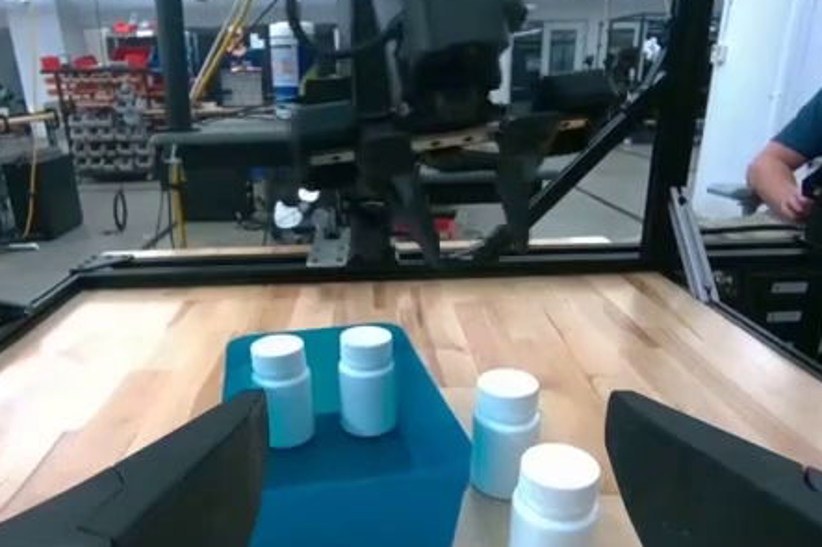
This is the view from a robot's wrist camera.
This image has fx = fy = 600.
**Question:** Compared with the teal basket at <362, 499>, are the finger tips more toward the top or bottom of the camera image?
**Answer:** top

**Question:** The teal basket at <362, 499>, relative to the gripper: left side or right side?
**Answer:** left

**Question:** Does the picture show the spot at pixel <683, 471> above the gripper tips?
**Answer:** no

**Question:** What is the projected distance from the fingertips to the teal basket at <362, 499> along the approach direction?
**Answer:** 14.1 centimetres

